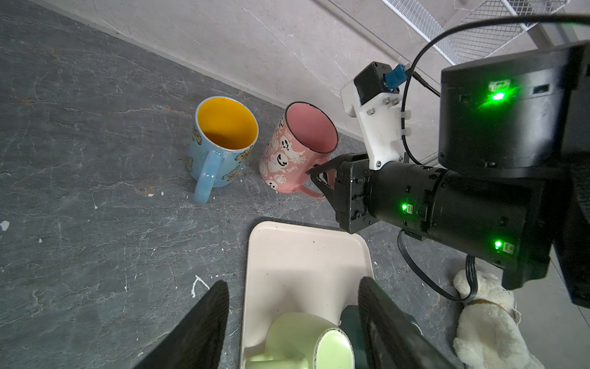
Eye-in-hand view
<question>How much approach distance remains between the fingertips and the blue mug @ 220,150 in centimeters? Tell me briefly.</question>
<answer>About 18.4 cm along the axis.</answer>
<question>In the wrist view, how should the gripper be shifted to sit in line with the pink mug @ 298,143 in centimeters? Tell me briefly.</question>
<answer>That's 0.6 cm to the right and 0.4 cm up.</answer>
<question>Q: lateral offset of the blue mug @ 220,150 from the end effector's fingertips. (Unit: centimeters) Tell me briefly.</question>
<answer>9.4 cm to the left to line up with the blue mug @ 220,150.</answer>
